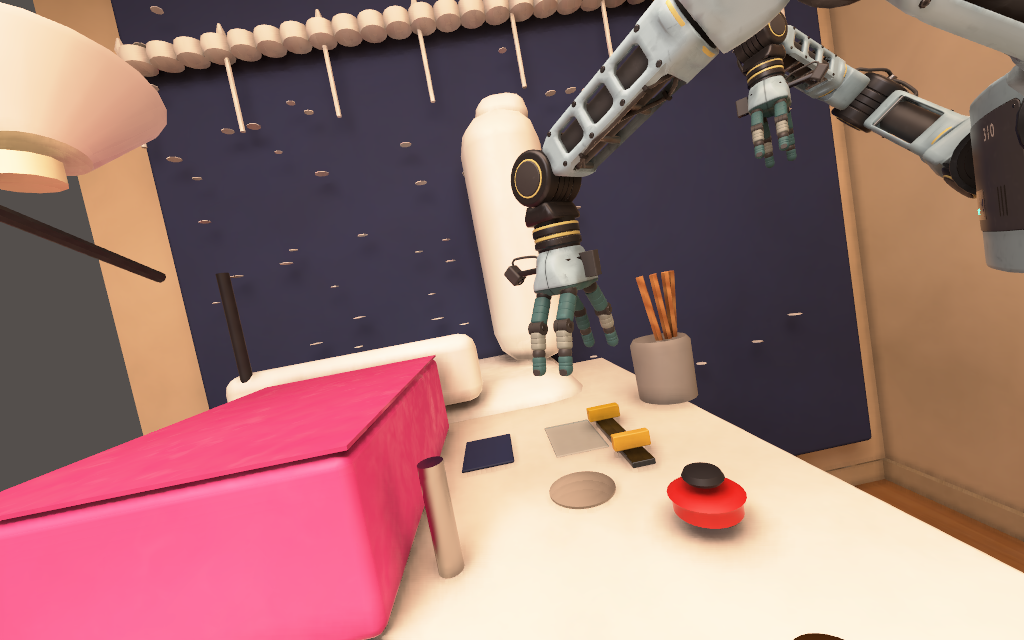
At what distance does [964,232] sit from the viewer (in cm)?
128.1

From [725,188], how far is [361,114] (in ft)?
4.62

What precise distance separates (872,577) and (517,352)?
3.139ft

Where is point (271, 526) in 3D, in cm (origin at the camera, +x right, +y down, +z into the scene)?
(-20.3, 17.5, 31.9)

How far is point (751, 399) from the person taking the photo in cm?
152.7

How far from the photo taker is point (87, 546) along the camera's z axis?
31.1 centimetres

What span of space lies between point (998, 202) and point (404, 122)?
4.841 ft

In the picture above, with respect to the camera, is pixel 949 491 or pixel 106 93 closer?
pixel 106 93

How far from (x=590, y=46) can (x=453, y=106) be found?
0.56 metres

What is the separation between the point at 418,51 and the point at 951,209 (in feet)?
6.42

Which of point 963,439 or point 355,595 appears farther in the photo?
point 963,439

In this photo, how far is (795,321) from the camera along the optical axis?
152.1 cm

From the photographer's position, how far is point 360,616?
0.33 meters

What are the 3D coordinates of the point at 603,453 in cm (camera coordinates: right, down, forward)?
(14.8, 21.6, 61.1)

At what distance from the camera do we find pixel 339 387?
0.65 metres

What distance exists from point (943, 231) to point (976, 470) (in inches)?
34.55

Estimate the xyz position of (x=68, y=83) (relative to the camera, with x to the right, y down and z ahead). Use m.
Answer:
(-0.607, -0.324, 0.516)

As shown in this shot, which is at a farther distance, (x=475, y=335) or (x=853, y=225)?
(x=853, y=225)

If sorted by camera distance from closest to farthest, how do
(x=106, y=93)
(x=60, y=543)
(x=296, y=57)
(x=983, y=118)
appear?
(x=60, y=543)
(x=983, y=118)
(x=106, y=93)
(x=296, y=57)

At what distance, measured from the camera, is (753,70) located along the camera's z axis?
2.355ft

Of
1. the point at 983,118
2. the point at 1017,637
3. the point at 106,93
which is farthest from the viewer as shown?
the point at 106,93

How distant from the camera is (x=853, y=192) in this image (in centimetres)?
162.6

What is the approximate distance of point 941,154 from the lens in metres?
0.66
